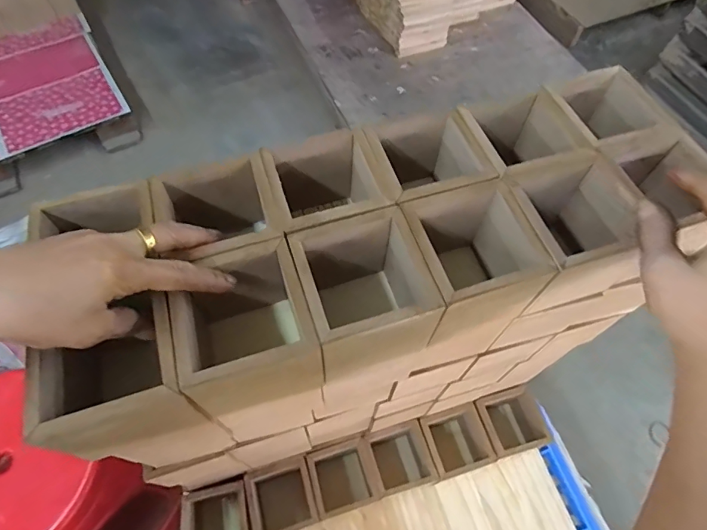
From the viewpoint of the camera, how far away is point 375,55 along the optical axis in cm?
173.4

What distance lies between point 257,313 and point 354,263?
95mm

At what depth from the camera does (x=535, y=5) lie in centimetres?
193.4

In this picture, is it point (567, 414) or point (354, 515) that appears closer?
point (354, 515)

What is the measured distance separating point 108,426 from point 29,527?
0.566m

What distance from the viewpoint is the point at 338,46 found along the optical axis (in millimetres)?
1749

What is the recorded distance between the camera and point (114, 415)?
0.273m

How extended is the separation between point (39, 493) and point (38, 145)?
120.5 cm

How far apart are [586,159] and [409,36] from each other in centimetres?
156.2

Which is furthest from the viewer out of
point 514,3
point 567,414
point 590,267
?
point 514,3

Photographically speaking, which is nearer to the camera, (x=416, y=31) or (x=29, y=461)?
(x=29, y=461)

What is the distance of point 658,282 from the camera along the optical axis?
0.276 m

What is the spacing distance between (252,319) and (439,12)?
169.7cm

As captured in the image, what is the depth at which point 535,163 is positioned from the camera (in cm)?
36.9

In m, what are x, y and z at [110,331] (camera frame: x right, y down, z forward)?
(-0.150, 0.041, 0.281)

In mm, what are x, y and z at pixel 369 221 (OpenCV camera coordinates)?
(12, -33, 345)

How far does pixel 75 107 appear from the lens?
5.016 ft

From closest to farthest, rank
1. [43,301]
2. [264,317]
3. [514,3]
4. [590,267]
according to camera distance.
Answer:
[43,301]
[590,267]
[264,317]
[514,3]

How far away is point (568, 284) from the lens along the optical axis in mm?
367

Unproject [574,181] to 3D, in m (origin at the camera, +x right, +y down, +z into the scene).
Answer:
(0.191, -0.072, 0.397)

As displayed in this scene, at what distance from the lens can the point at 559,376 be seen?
1.338m

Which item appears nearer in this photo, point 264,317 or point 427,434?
point 264,317

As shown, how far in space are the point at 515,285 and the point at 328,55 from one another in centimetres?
165.3
